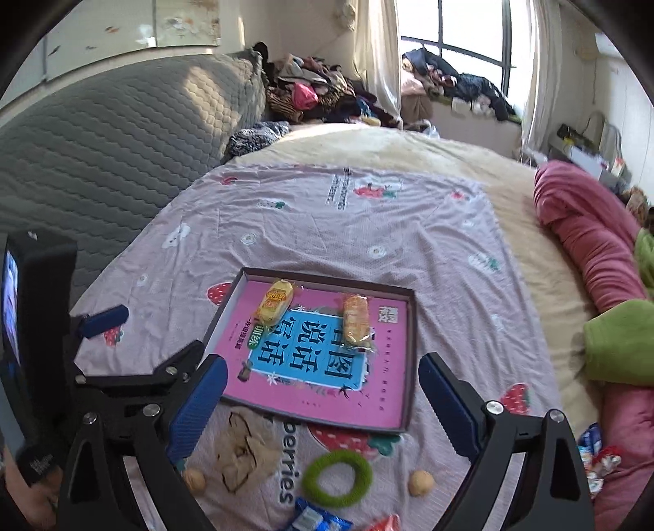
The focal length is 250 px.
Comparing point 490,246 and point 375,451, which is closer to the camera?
point 375,451

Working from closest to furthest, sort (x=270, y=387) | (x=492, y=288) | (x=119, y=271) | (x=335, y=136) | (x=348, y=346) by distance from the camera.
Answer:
(x=270, y=387) → (x=348, y=346) → (x=492, y=288) → (x=119, y=271) → (x=335, y=136)

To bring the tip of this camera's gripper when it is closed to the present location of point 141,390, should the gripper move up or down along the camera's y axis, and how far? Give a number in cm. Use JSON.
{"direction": "down", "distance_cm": 2.2}

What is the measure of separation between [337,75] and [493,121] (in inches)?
66.06

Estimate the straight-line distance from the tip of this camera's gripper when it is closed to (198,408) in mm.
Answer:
71

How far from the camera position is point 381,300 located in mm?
412

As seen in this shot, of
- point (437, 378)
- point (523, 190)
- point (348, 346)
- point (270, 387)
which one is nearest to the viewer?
point (437, 378)

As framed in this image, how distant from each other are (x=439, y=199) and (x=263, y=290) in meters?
0.542

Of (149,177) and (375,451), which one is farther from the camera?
(149,177)

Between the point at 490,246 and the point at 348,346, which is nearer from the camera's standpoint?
the point at 348,346

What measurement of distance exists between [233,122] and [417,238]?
109.7cm

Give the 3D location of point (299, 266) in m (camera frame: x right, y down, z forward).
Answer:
(-0.047, -0.035, 0.464)

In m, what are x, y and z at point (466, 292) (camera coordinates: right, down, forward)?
(0.263, 0.012, 0.412)

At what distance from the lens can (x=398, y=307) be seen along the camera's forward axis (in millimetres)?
402

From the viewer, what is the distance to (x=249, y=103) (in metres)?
1.099

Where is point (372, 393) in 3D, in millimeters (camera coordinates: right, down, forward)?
(65, 145, 313)

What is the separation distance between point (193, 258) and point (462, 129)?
271.2 cm

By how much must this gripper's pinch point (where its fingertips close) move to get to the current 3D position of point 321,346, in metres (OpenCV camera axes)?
(-0.005, 0.054, 0.235)

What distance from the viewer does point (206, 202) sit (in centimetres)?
65.0

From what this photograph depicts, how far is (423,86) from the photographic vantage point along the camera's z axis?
5.610 feet

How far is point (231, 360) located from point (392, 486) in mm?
288

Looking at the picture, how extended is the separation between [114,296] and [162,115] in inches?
27.29

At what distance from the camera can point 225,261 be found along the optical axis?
48.9cm

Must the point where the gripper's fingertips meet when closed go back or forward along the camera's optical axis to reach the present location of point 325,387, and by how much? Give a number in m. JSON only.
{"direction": "forward", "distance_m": 0.194}

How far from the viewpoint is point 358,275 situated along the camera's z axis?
44.4 centimetres

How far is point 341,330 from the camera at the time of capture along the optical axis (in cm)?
38.2

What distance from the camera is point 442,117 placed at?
1.914 metres
